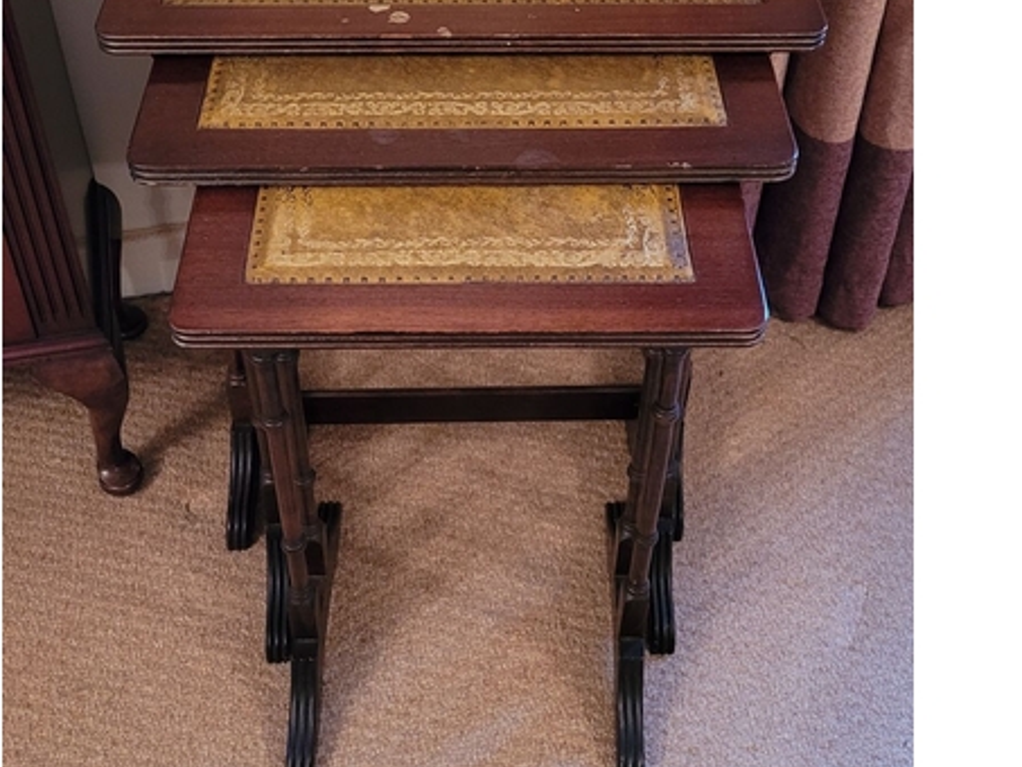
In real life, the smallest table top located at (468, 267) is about 0.40 metres long.
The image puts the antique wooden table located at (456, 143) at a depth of 1.43 metres.
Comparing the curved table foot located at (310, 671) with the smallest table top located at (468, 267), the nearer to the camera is the smallest table top.
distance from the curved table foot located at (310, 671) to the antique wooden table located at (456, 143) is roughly 0.53 metres
